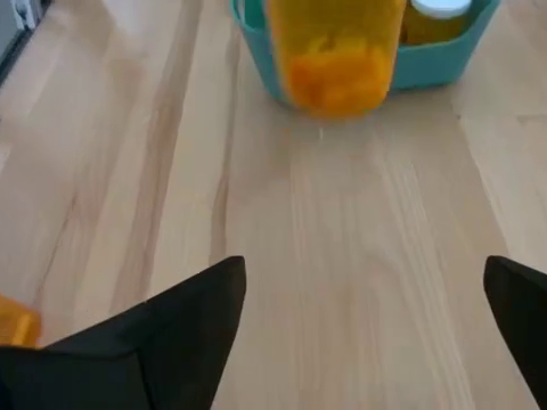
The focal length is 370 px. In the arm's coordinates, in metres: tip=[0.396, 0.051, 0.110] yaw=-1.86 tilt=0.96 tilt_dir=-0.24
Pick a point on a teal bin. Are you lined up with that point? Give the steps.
Teal bin: pixel (432, 63)
Going straight down, the gripper lands at: (363, 357)
Gap right in the picture ≈ 0.065 m
Gap up in the picture ≈ 0.210 m
Picture right, in the arm's axes = (cos(yaw), sin(yaw)) = (cos(-1.86), sin(-1.86)) = (-0.285, -0.958)
Picture up, in the arm's axes = (-sin(yaw), cos(yaw)) = (0.958, -0.285)
Move = gap right × picture right + gap up × picture up = 0.065 × (-0.285, -0.958) + 0.210 × (0.958, -0.285) = (0.183, -0.122) m
Goal = tip + move = (0.396, 0.051) + (0.183, -0.122) = (0.579, -0.071) m
Length of the move = √(0.183² + (-0.122)²) = 0.220 m
Lined up (within 0.02 m)? 0.220 ≥ 0.02, so no
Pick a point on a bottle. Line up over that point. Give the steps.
Bottle: pixel (434, 18)
Going straight down, the gripper lands at: (363, 357)
Gap right in the picture ≈ 0.066 m
Gap up in the picture ≈ 0.228 m
Picture right, in the arm's axes = (cos(yaw), sin(yaw)) = (cos(-1.86), sin(-1.86)) = (-0.285, -0.958)
Picture up, in the arm's axes = (-sin(yaw), cos(yaw)) = (0.958, -0.285)
Move = gap right × picture right + gap up × picture up = 0.066 × (-0.285, -0.958) + 0.228 × (0.958, -0.285) = (0.200, -0.128) m
Goal = tip + move = (0.396, 0.051) + (0.200, -0.128) = (0.596, -0.077) m
Length of the move = √(0.200² + (-0.128)²) = 0.237 m
Lined up already (within 0.02 m)? 0.237 ≥ 0.02, so no
